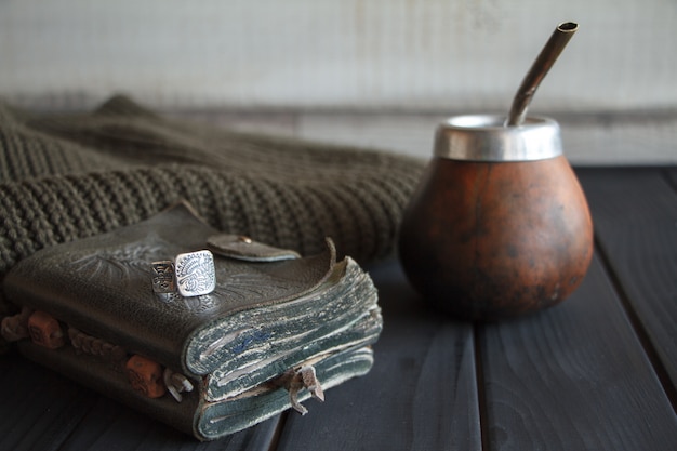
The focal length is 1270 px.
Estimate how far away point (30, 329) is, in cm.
61.1
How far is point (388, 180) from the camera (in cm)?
75.3
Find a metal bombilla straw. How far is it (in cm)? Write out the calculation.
Pixel: (539, 71)
Edge pixels: (507, 125), (569, 22)
Span in the image = sqrt((569 - 507)**2 + (125 - 22)**2) = 120 px
Real span ~ 5.9 cm
Depth = focal length * real span / span in the image = 1270 * 5.9 / 120 = 62.4 cm
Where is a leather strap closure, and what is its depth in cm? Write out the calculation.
Pixel: (247, 249)
Edge pixels: (207, 241), (300, 257)
Span in the image = sqrt((300 - 207)**2 + (257 - 241)**2) = 94 px
Real span ~ 4.6 cm
Depth = focal length * real span / span in the image = 1270 * 4.6 / 94 = 62.1 cm
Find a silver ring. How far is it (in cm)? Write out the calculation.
Pixel: (195, 273)
Edge pixels: (195, 295), (197, 251)
Span in the image = sqrt((197 - 195)**2 + (295 - 251)**2) = 44 px
Real span ~ 2.0 cm
Depth = focal length * real span / span in the image = 1270 * 2.0 / 44 = 57.7 cm
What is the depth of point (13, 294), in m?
0.614
